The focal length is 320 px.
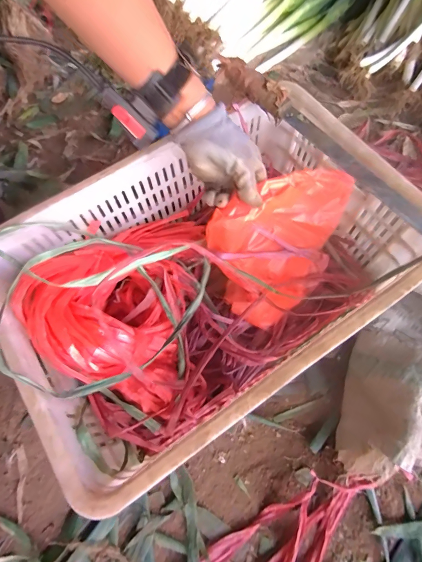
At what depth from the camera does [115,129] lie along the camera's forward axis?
88.5cm

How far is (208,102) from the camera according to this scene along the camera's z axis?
1.100ft

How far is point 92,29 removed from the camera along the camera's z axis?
10.87 inches

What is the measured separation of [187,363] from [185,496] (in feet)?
0.860

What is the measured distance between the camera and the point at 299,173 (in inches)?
16.78

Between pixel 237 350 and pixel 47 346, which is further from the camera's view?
pixel 237 350

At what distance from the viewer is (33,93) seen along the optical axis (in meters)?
0.969

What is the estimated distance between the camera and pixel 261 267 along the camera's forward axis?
46.8 cm

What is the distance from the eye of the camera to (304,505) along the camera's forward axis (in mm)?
508

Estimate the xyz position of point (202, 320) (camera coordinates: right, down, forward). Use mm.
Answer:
(-14, 65, 519)

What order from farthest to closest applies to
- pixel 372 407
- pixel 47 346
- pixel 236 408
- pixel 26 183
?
pixel 26 183 > pixel 372 407 > pixel 47 346 > pixel 236 408

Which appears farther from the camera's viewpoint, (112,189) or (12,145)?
(12,145)

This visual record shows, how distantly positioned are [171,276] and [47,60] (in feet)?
3.195

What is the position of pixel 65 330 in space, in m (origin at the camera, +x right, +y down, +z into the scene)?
(-0.175, 0.060, 0.381)

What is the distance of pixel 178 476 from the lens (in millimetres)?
558

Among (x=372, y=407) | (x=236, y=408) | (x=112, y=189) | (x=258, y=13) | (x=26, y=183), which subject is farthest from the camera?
(x=258, y=13)

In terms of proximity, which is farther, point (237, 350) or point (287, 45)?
point (287, 45)

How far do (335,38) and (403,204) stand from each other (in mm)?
943

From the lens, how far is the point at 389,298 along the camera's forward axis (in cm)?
35.7

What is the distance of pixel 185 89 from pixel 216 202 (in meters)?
0.130

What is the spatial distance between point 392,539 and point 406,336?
32.3 centimetres

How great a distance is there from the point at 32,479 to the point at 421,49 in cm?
128.0

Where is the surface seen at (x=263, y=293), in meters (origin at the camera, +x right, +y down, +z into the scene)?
(0.074, 0.017, 0.450)
